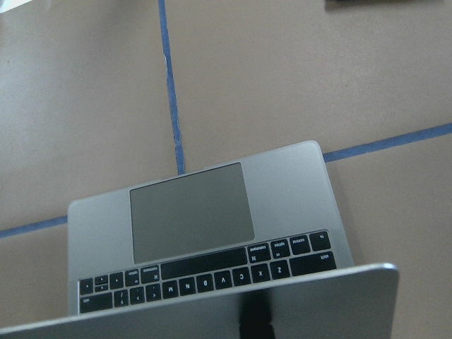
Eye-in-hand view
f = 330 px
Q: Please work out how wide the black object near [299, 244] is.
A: 1.7cm
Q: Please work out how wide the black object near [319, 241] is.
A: 1.6cm
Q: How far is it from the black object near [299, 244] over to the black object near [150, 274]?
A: 16.0cm
